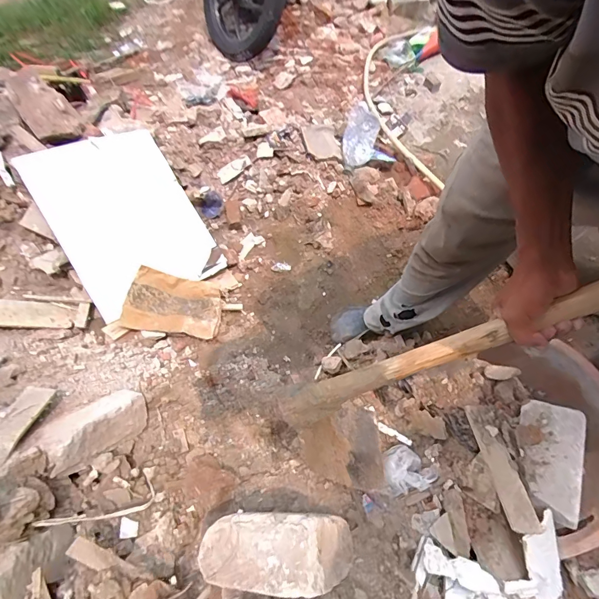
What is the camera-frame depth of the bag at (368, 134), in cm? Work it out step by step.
Edge pixels: (361, 101), (361, 167)
Real span across the line of sight ≈ 23.8 cm
Apparent span = 167 - 101 = 66 px
Focal length ≈ 380 px
Distance = focal length * real span / apparent span = 380 * 23.8 / 66 = 137.0 cm
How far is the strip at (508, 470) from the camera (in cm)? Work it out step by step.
Edge pixels: (476, 406), (529, 534)
Real span across the line of sight ≈ 24.8 cm
Apparent span = sqrt((529 - 476)^2 + (534 - 406)^2) = 139 px
Distance = focal length * real span / apparent span = 380 * 24.8 / 139 = 67.8 cm
